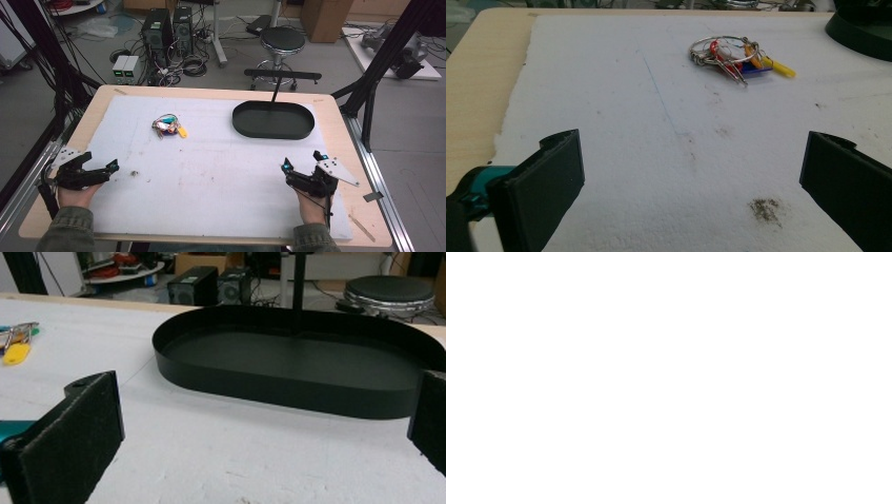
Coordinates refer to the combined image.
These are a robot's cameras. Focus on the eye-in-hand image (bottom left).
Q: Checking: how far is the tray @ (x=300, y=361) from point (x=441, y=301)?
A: Roughly 225.9 cm.
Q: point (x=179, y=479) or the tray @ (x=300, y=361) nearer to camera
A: Point (x=179, y=479).
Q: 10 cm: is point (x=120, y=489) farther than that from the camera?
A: Yes.
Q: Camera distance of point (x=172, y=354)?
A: Roughly 35.4 cm.
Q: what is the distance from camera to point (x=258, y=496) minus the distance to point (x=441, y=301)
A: Roughly -182.0 cm.
